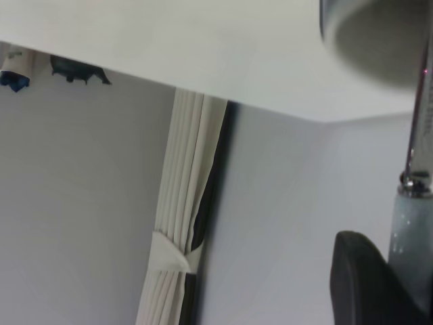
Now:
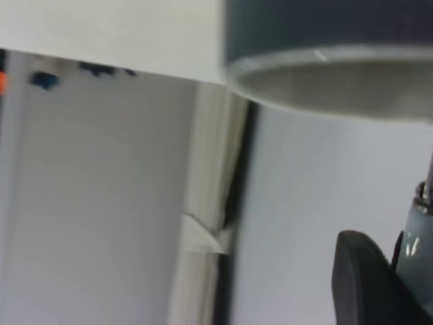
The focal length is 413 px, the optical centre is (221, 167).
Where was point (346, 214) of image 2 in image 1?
[326, 234]
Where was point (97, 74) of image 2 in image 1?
[70, 80]
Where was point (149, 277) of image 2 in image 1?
[110, 295]
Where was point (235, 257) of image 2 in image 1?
[204, 274]
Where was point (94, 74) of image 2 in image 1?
[67, 78]
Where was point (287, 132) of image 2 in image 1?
[266, 150]
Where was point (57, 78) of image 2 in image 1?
[26, 79]
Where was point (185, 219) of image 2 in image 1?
[155, 235]
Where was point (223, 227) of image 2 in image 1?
[192, 247]
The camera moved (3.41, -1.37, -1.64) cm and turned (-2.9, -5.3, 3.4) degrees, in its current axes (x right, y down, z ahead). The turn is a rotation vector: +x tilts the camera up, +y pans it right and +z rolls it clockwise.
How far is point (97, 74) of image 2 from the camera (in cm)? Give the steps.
Match in image 1: (70, 80)
Lens distortion: small
With the camera's turn undone = (70, 80) rotated by (2.9, 5.3, -3.4) degrees = (105, 69)
Disparity in x = 105 − 97 = 8 px, too small to triangulate
Depth by eye ≈ 141.1 cm
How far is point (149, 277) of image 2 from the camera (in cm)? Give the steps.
Match in image 1: (110, 295)
Lens distortion: small
With the camera's turn undone = (110, 295) rotated by (2.9, 5.3, -3.4) degrees = (158, 275)
Disparity in x = 158 − 149 = 9 px, too small to triangulate
Depth by eye ≈ 139.9 cm
